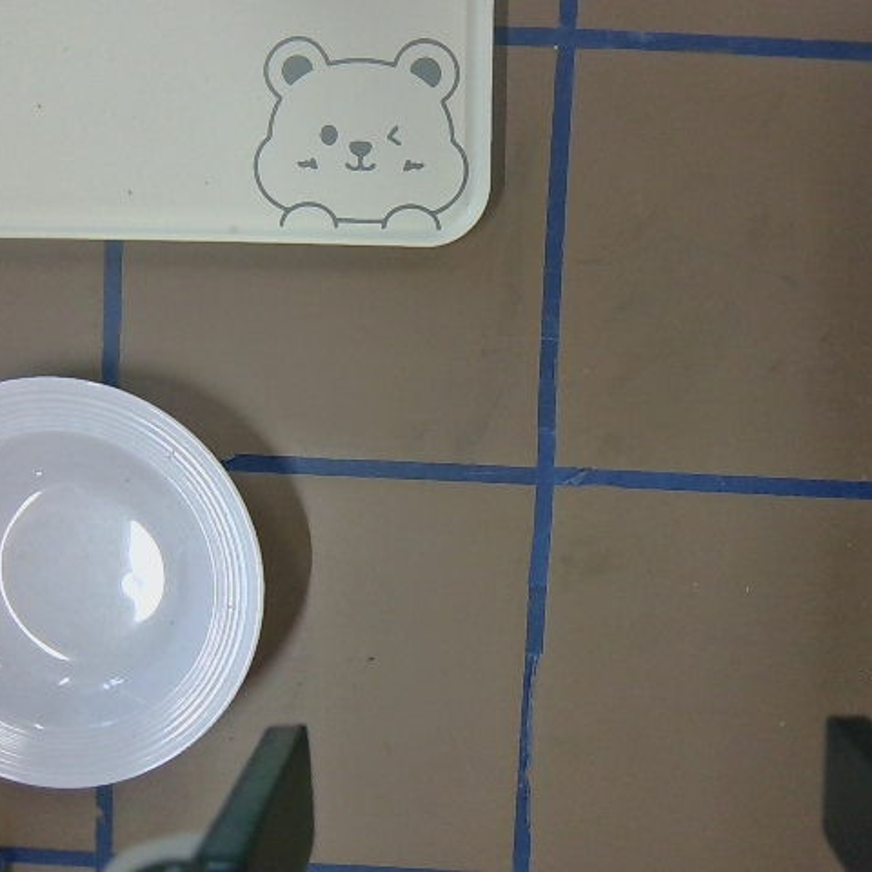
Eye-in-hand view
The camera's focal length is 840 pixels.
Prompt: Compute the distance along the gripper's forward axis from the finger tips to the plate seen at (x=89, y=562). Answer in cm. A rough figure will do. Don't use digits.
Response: Thirty-one centimetres.

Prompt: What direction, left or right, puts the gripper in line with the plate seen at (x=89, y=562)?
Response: Left.

